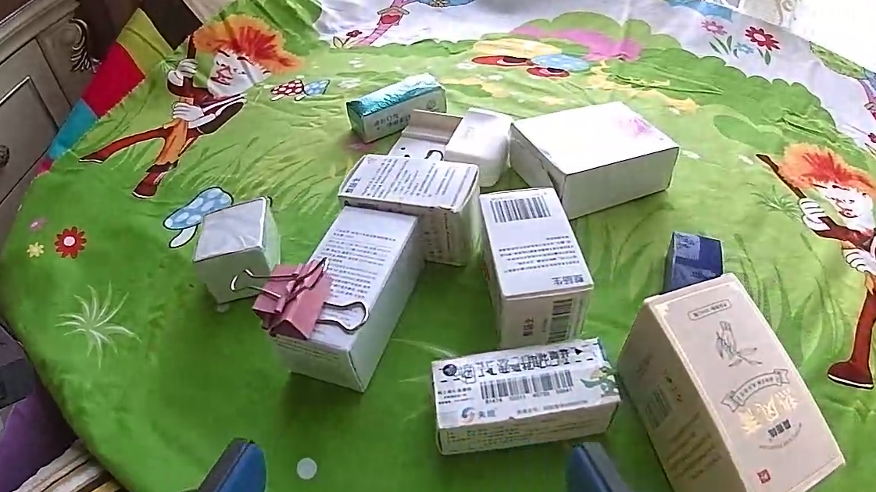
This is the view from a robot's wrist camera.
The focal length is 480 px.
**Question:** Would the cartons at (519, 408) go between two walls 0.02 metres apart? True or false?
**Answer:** false

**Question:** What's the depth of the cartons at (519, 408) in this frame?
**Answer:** 17.9 centimetres

